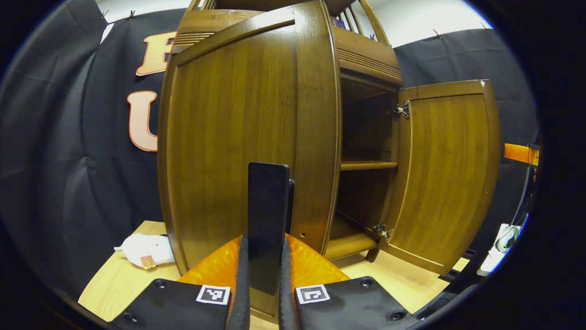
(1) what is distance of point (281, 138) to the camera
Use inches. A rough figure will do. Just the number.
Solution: 7
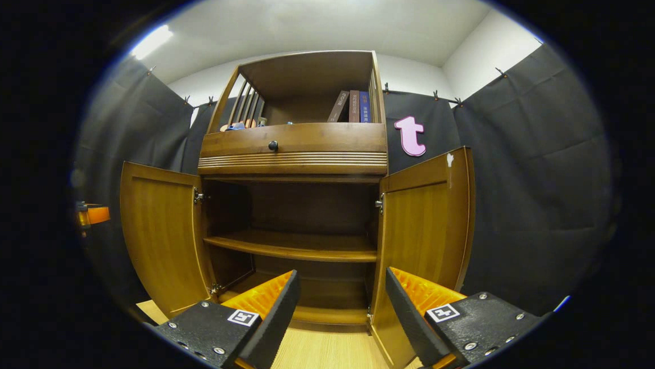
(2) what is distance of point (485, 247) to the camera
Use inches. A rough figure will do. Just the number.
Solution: 27
